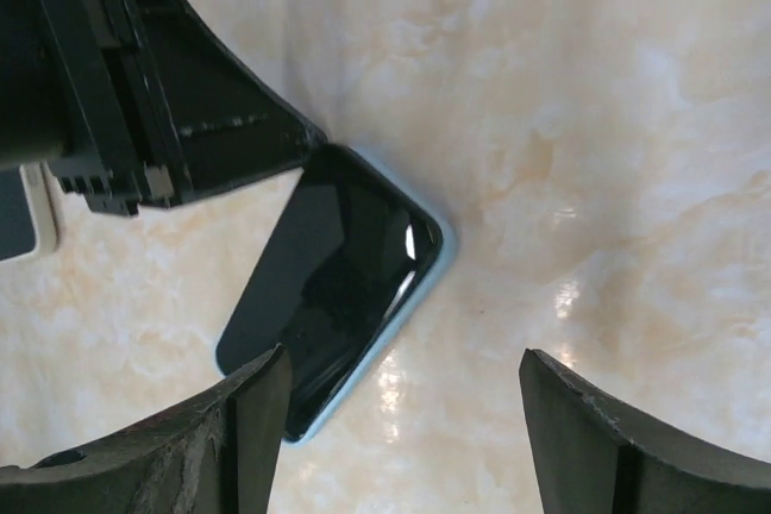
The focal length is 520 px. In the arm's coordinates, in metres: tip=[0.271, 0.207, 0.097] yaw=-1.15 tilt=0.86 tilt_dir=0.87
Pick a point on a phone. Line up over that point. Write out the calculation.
Phone: at (357, 256)
Going straight down, the gripper lands at: (495, 315)
Error right in the image ≈ -0.059 m
Error up in the image ≈ 0.024 m
Image right, in the arm's axes = (cos(yaw), sin(yaw)) = (cos(-1.15), sin(-1.15)) = (0.408, -0.913)
Image up, in the arm's axes = (-sin(yaw), cos(yaw)) = (0.913, 0.408)
Move = error right * image right + error up * image up = -0.059 * (0.408, -0.913) + 0.024 * (0.913, 0.408) = (-0.002, 0.064) m
Target = tip + move = (0.271, 0.207) + (-0.002, 0.064) = (0.269, 0.271) m
Distance to move = sqrt((-0.002)^2 + 0.064^2) = 0.064 m
Already lined up (within 0.02 m)? 0.064 >= 0.02, so no
